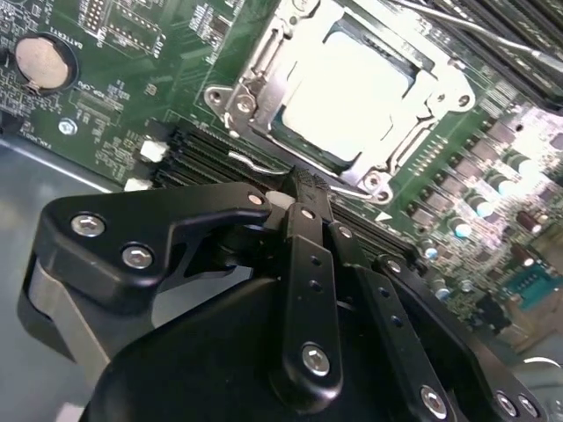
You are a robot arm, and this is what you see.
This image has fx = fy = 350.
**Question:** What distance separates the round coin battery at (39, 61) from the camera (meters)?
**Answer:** 0.138

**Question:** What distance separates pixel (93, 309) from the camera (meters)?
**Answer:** 0.066

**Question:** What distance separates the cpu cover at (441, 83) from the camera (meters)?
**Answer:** 0.147

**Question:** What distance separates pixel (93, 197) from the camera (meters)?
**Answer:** 0.078

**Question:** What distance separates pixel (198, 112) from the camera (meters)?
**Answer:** 0.155

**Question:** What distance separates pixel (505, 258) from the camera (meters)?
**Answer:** 0.197

